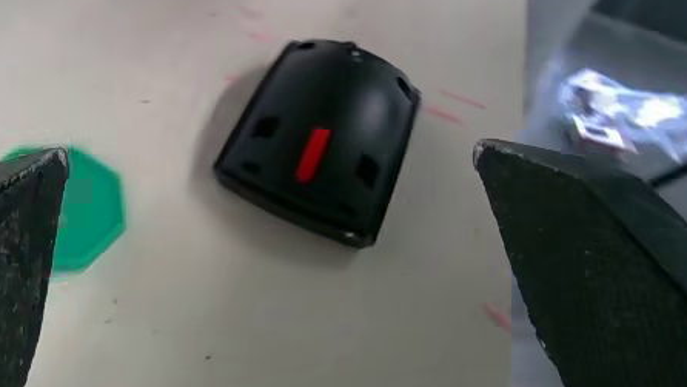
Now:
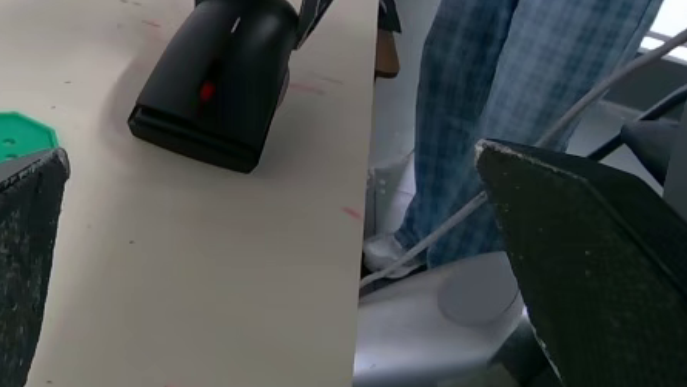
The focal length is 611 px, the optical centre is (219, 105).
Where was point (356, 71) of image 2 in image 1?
[501, 91]
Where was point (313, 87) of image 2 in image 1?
[448, 112]
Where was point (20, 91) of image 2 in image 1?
[88, 113]
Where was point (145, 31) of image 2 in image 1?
[242, 25]
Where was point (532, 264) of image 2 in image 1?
on the gripper
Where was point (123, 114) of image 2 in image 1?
[210, 156]
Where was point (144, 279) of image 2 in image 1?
out of view
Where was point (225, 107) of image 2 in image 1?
[340, 163]
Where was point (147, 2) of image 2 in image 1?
out of view
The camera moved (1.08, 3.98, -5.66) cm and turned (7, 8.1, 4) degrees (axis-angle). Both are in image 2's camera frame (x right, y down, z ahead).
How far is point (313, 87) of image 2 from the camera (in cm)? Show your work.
Match in image 1: (448, 112)
Lens distortion: small
Without the rotation = (448, 112) rotated by (-7, -8.1, -4) degrees = (358, 173)
Shift in y = 173 - 87 = 86 px
Pixels from centre = 173 - 105 = 68 px
Depth = (focal length * move down - pixels from centre * move ahead) / shift = (611 * 3.98 - 68 * (-5.66)) / 86 = (2431.78 - (-384.88)) / 86 = 2816.66 / 86 = 32.8 cm
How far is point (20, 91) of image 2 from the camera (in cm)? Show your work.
Match in image 1: (88, 113)
Lens distortion: small
Without the rotation = (88, 113) rotated by (-7, -8.1, -4) degrees = (-4, 203)
Shift in y = 203 - 91 = 112 px
Pixels from centre = 203 - 105 = 98 px
Depth = (focal length * move down - pixels from centre * move ahead) / shift = (611 * 3.98 - 98 * (-5.66)) / 112 = (2431.78 - (-554.68)) / 112 = 2986.46 / 112 = 26.7 cm
